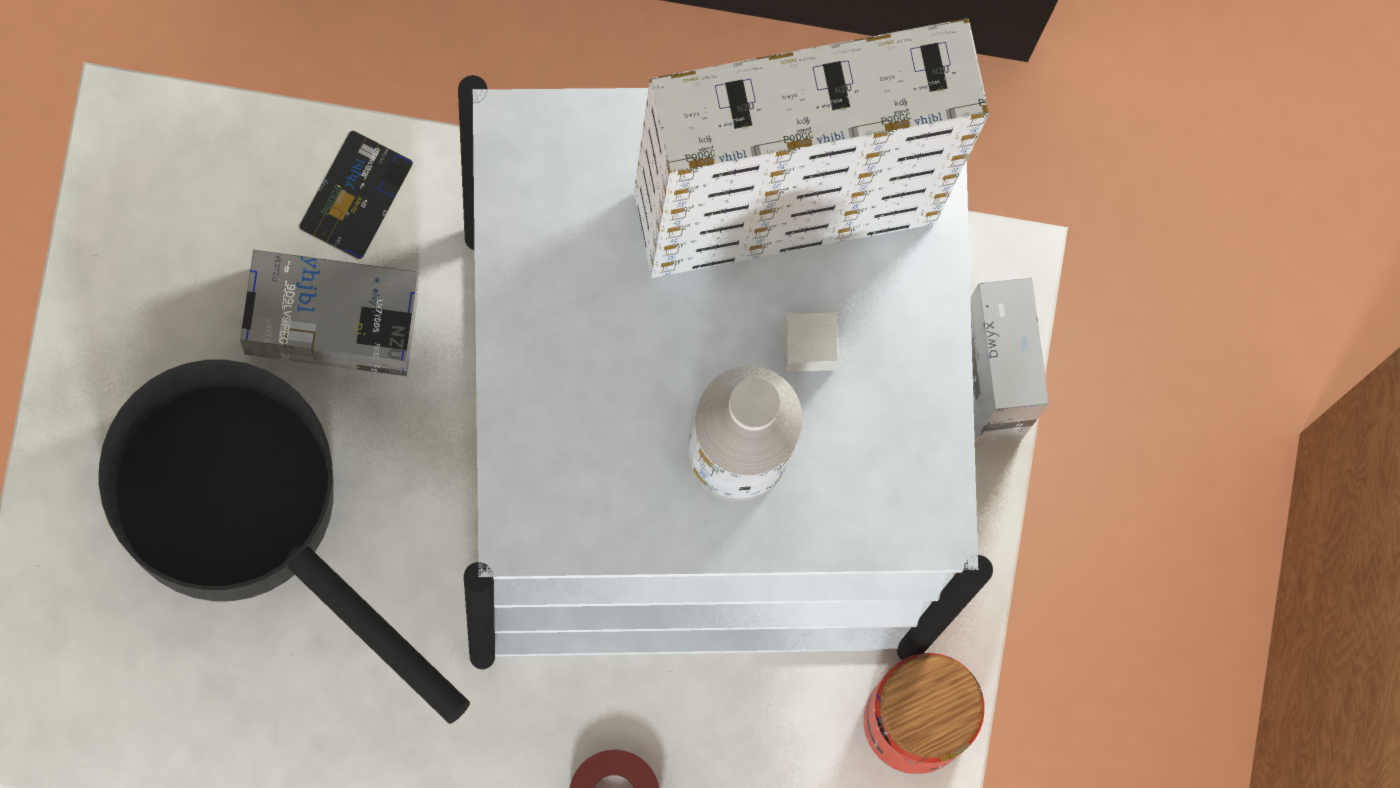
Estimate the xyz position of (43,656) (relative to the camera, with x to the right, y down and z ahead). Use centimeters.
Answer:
(-48.8, 19.5, 340.2)

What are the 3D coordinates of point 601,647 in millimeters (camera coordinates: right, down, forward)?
(-73, 189, 3408)

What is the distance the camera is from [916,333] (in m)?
2.954

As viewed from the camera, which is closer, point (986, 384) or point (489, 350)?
point (489, 350)

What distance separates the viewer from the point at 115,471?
3.403 meters

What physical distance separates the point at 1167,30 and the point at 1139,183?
5.91 inches

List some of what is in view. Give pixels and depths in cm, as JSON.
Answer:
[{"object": "block", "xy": [810, 341], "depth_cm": 291.7}, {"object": "box", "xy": [1006, 361], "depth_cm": 328.8}]

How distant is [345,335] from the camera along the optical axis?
133.17 inches

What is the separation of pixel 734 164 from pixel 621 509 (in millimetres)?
362

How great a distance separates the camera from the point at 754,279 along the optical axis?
2.955 metres

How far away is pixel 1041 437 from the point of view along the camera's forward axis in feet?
13.939

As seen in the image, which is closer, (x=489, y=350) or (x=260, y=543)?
(x=489, y=350)

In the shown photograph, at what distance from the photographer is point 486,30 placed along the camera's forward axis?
4.287 metres

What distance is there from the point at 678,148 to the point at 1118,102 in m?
1.726

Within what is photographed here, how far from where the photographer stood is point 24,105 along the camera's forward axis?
4257 mm

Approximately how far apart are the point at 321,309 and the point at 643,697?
1.231 ft

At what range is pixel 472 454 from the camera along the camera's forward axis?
3.439 metres
